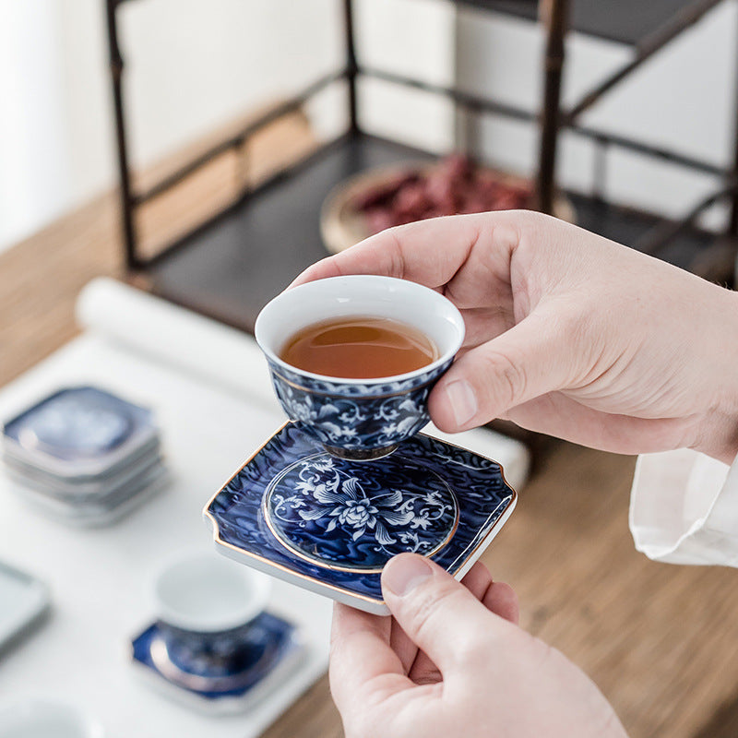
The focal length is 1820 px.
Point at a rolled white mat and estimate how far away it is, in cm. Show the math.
Pixel: (232, 358)
Endpoints: (77, 303), (527, 469)
Apparent size = sqrt((527 - 77)**2 + (469 - 303)**2) = 480 px
Real size ~ 29.5 cm
Distance = focal length * real size / apparent size = 1820 * 29.5 / 480 = 111.9 cm
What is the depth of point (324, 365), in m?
0.681
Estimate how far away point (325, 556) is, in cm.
68.6
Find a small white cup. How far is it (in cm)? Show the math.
Pixel: (209, 594)
Endpoints: (154, 595), (268, 593)
Apparent size = sqrt((268 - 154)**2 + (595 - 593)**2) = 114 px
Real size ~ 5.8 cm
Distance = focal length * real size / apparent size = 1820 * 5.8 / 114 = 92.6 cm
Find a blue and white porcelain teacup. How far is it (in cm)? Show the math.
Pixel: (358, 400)
Endpoints: (303, 428), (422, 286)
Apparent size = sqrt((422 - 303)**2 + (428 - 286)**2) = 185 px
Real size ~ 6.8 cm
Distance = focal length * real size / apparent size = 1820 * 6.8 / 185 = 66.9 cm
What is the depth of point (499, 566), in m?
0.976
